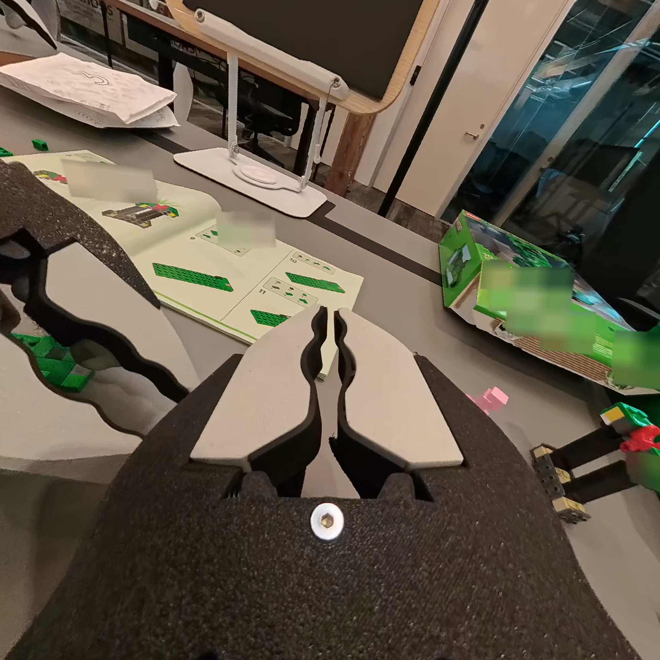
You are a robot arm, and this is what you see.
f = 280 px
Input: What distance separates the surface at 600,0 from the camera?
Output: 239.7 cm
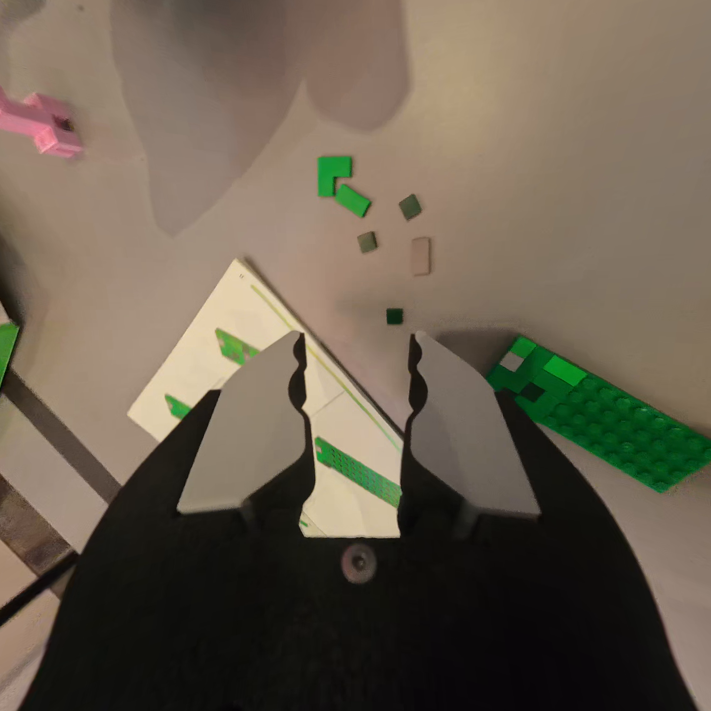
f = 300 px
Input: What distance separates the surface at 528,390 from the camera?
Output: 14.1 cm
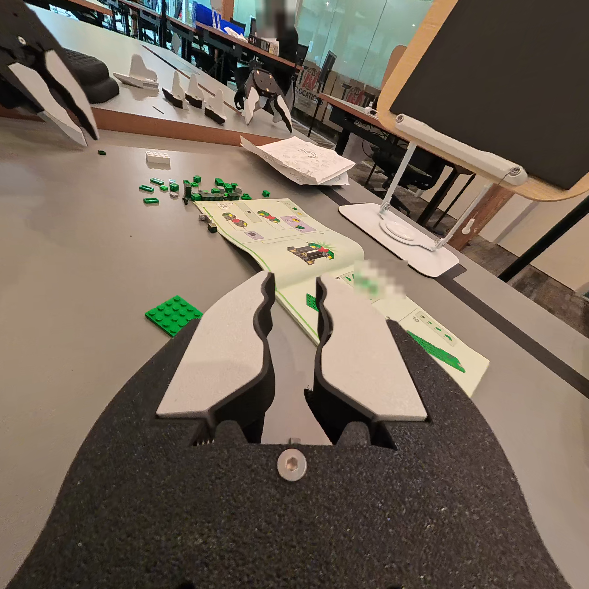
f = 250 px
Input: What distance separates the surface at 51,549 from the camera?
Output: 4.2 cm
